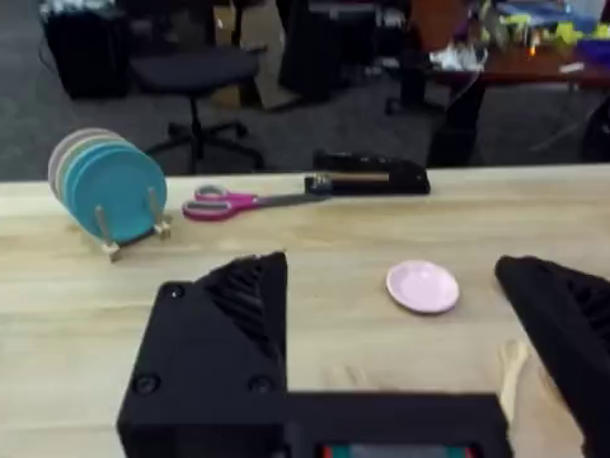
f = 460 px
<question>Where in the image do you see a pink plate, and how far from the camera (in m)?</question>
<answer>(422,286), 0.5 m</answer>
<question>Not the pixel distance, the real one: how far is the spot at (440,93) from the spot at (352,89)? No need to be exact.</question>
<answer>Looks like 0.6 m.</answer>
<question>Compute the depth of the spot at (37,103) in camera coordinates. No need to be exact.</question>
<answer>Depth: 3.2 m.</answer>
